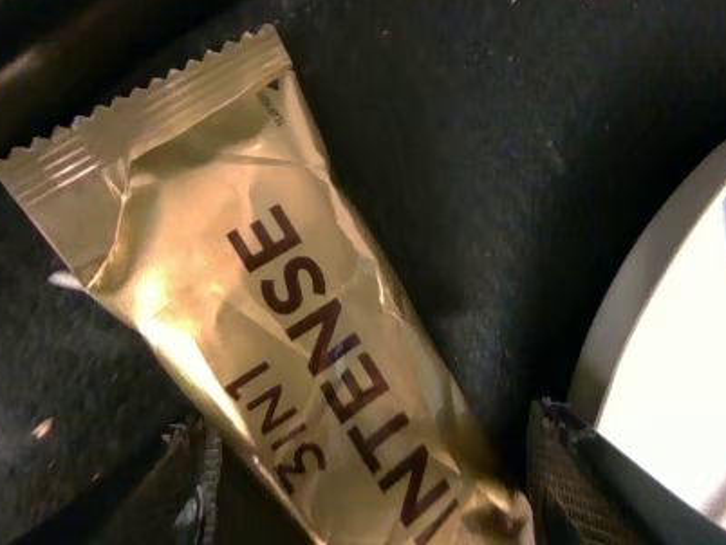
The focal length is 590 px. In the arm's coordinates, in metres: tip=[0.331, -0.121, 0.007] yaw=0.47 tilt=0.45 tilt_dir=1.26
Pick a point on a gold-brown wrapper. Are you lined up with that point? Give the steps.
Gold-brown wrapper: at (179, 195)
Going straight down, the gripper lands at: (372, 428)
Offset right in the image ≈ -0.028 m
Offset up in the image ≈ 0.040 m
Image right, in the arm's axes = (cos(yaw), sin(yaw)) = (cos(0.47), sin(0.47)) = (0.892, 0.453)
Image up, in the arm's axes = (-sin(yaw), cos(yaw)) = (-0.453, 0.892)
Move = offset right * image right + offset up * image up = -0.028 * (0.892, 0.453) + 0.040 * (-0.453, 0.892) = (-0.043, 0.023) m
Goal = tip + move = (0.331, -0.121) + (-0.043, 0.023) = (0.288, -0.098) m
Distance to move = sqrt((-0.043)^2 + 0.023^2) = 0.049 m
Lined up (within 0.02 m)? 0.049 >= 0.02, so no
